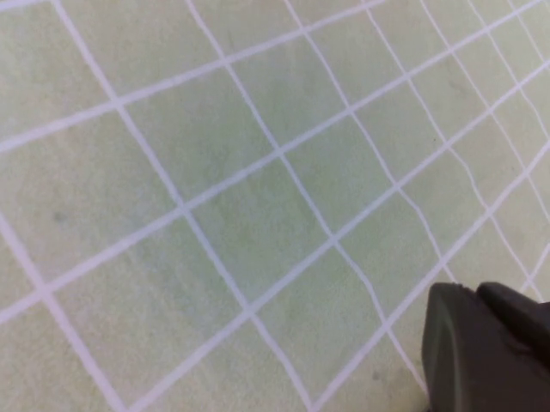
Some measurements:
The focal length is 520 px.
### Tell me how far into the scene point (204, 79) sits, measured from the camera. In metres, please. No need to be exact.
0.19

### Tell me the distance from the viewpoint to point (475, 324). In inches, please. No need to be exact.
4

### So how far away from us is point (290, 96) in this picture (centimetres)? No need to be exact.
21

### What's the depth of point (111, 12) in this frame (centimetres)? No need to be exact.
17

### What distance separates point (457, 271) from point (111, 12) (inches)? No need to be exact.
7

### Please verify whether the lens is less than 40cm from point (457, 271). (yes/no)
Yes.

